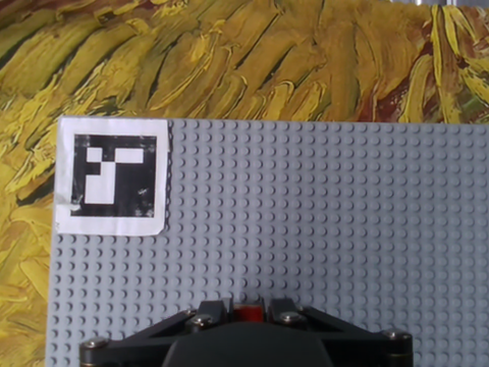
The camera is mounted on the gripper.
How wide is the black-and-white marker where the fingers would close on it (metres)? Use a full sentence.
A gripper closing on the black-and-white marker needs an opening of about 0.066 metres.

